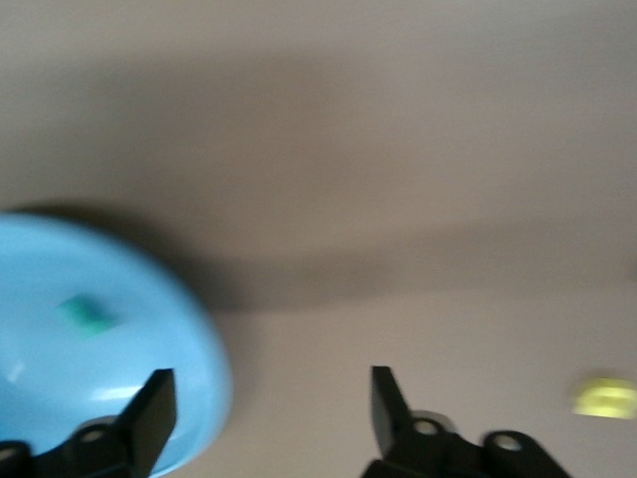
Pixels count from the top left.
Query: Determine the left-right offset of the blue plate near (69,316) from the fingertips. Give it in cm. Return JSON. Use signs: + is left.
Result: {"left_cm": 12.5}
Query: Estimate how much forward motion is left before the fingertips come level with the blue plate. Give it in cm. Return JSON.
Result: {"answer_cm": 7.4}
